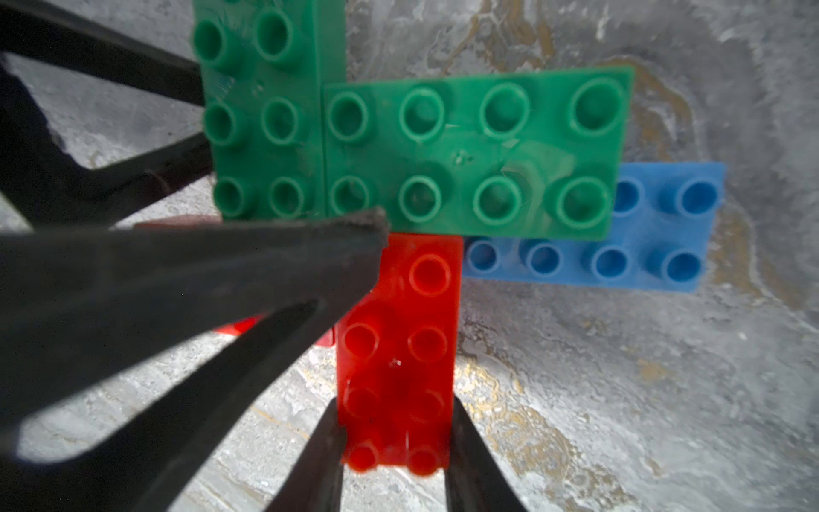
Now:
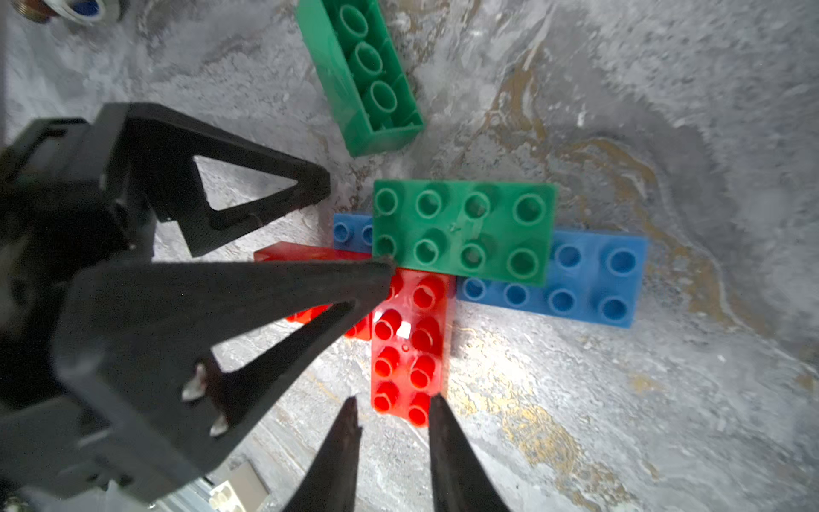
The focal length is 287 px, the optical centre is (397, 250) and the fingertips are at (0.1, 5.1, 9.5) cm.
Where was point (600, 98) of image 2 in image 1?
[629, 1]
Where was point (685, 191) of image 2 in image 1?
[723, 130]
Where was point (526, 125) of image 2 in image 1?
[528, 36]
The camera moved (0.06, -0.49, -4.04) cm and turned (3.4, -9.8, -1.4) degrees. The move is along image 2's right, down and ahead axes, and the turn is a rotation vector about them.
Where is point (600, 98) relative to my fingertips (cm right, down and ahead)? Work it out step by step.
Match in image 1: (629, 1)
Lens distortion: small
Without the rotation = (629, 1) rotated by (-3.4, 9.8, 1.4) degrees = (715, -3)
Shift in x = 715 - 600 = 115 px
Pixels from centre = 715 - 397 = 318 px
Depth = (focal length * move right - pixels from centre * move ahead) / shift = (287 * 0.06 - 318 * (-4.04)) / 115 = (17.22 - (-1284.72)) / 115 = 1301.94 / 115 = 11.3 cm
Right of the camera: about 8.0 cm
Down from the camera: about -5.6 cm
From the fingertips = (right, down, depth) - fingertips = (8.0, -5.6, 11.3) - (0.1, 5.1, 9.5) = (7.9, -10.7, 1.8) cm
Would closing now pinch that exact spot? no
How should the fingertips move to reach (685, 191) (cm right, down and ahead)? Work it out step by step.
Match in image 1: (723, 130)
Lens distortion: small
Without the rotation = (723, 130) rotated by (-3.4, 9.8, 1.4) degrees = (856, 132)
Shift in x = 856 - 685 = 171 px
Pixels from centre = 856 - 397 = 459 px
Depth = (focal length * move right - pixels from centre * move ahead) / shift = (287 * 0.06 - 459 * (-4.04)) / 171 = (17.22 - (-1854.36)) / 171 = 1871.58 / 171 = 10.9 cm
Right of the camera: about 11.0 cm
Down from the camera: about -2.1 cm
From the fingertips = (right, down, depth) - fingertips = (11.0, -2.1, 10.9) - (0.1, 5.1, 9.5) = (10.9, -7.2, 1.4) cm
Would closing now pinch that exact spot? no
